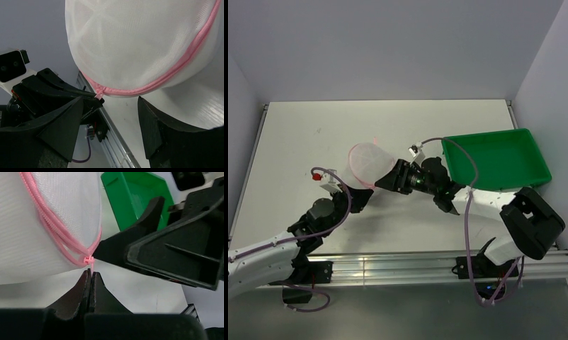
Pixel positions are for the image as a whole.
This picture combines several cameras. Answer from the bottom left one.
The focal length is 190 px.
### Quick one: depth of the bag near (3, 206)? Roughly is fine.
0.10 meters.

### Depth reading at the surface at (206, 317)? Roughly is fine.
0.72 meters.

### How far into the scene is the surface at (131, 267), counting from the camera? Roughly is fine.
0.23 meters.

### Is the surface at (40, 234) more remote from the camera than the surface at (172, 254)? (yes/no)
No.

